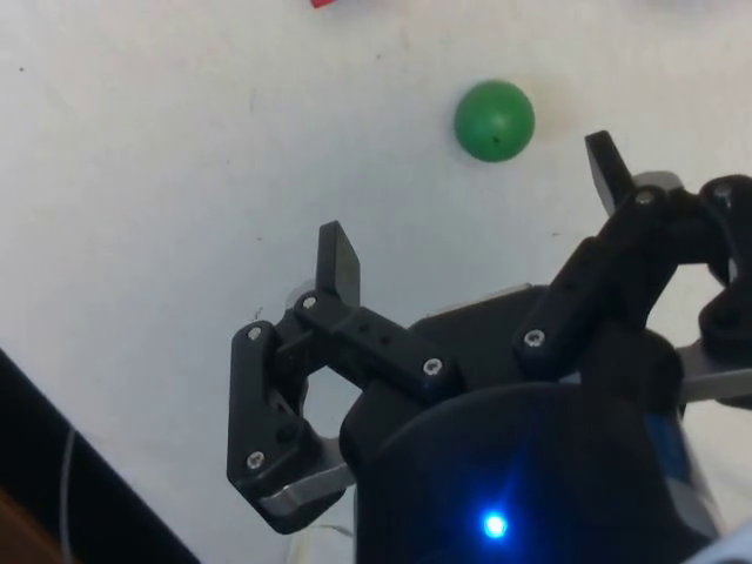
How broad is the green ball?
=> approximately 1.7 inches
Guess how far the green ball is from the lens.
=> approximately 15.1 inches
